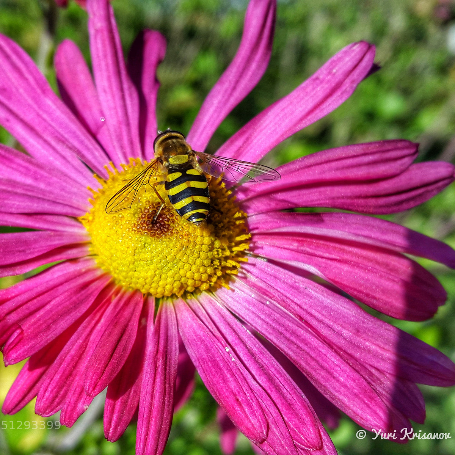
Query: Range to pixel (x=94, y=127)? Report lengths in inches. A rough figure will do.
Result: I'd say 3 in.
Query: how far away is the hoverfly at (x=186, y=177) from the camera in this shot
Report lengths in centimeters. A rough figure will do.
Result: Approximately 6 cm.
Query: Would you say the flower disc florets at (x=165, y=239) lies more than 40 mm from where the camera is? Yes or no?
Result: yes
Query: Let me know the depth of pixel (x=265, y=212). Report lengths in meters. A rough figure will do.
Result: It's roughly 0.07 m from the lens.
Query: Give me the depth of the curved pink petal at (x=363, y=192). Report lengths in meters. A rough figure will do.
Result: Depth: 0.06 m.
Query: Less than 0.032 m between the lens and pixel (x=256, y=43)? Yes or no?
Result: no
